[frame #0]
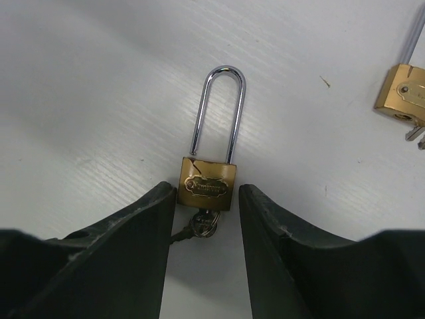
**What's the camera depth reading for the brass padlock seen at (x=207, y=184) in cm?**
approx. 13.9 cm

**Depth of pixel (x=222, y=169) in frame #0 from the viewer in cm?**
approx. 14.0 cm

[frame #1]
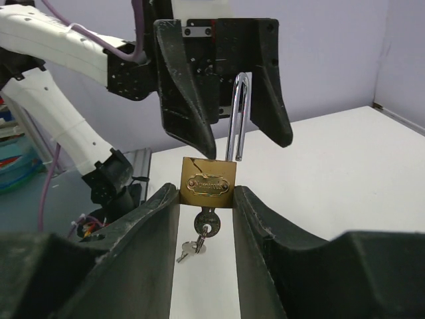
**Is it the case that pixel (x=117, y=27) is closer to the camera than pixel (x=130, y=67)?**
no

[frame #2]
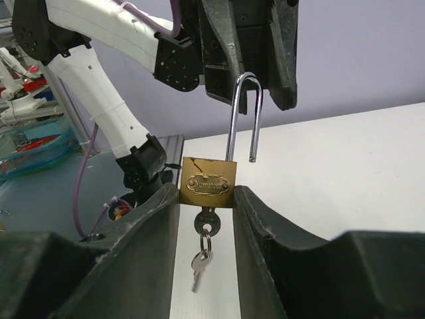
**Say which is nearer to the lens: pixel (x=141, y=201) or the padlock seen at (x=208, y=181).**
the padlock seen at (x=208, y=181)

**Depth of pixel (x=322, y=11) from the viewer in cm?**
approx. 63.1 cm

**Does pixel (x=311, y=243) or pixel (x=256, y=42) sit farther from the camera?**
pixel (x=256, y=42)

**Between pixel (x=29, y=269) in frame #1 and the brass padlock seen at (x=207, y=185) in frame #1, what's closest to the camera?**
pixel (x=29, y=269) in frame #1

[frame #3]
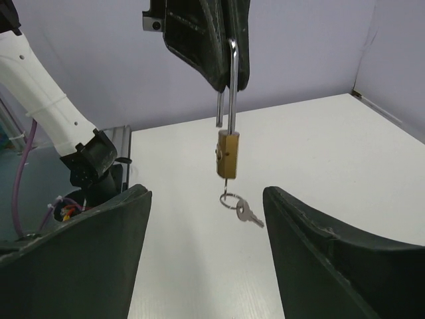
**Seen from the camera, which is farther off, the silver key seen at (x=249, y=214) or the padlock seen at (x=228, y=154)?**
the silver key

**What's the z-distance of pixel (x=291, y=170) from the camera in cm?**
approx. 57.7 cm

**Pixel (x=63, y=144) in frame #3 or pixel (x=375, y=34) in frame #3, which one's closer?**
pixel (x=63, y=144) in frame #3

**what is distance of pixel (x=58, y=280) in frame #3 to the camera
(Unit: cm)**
approx. 6.0 cm

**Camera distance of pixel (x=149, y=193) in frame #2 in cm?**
approx. 53.5 cm

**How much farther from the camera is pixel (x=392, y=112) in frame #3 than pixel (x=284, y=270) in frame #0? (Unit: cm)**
67.1 cm

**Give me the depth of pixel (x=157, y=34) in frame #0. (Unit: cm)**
approx. 14.9 cm

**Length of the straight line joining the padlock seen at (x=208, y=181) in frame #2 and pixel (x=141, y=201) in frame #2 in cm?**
approx. 44.1 cm

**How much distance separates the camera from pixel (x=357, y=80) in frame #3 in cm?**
approx. 84.5 cm

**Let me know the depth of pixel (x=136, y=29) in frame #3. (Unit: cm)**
approx. 63.7 cm

